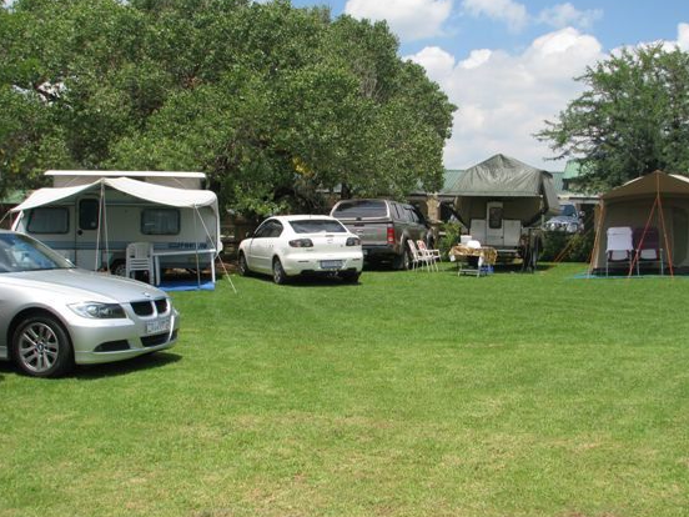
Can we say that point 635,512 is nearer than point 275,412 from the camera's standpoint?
Yes

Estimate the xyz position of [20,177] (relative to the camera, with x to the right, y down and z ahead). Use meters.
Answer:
(-9.54, -2.37, 23.03)

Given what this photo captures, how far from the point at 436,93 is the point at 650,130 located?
19116mm

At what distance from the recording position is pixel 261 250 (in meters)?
17.0

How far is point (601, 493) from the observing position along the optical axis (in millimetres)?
4445

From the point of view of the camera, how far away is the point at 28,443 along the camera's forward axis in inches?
214

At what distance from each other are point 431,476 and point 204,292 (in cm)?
1051

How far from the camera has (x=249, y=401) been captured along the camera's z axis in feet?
21.6

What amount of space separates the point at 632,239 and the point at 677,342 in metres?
10.2

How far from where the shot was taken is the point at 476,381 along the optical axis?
7.27 m

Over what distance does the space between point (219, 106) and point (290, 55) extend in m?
3.32

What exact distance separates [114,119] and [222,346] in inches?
507

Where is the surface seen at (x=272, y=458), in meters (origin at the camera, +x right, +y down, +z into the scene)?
(-0.47, 1.30, 5.09)

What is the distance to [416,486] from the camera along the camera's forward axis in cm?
458

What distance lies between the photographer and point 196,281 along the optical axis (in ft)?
56.0

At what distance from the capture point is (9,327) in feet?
24.8

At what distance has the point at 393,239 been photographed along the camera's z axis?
19263mm

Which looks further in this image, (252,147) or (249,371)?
(252,147)

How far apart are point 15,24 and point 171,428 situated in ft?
39.8

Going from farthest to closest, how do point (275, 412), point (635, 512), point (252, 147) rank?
point (252, 147)
point (275, 412)
point (635, 512)

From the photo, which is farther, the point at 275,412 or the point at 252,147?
the point at 252,147

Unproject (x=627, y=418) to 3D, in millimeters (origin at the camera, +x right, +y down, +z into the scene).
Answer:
(2156, 1223, 5927)

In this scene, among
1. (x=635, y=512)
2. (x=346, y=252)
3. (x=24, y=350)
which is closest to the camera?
(x=635, y=512)
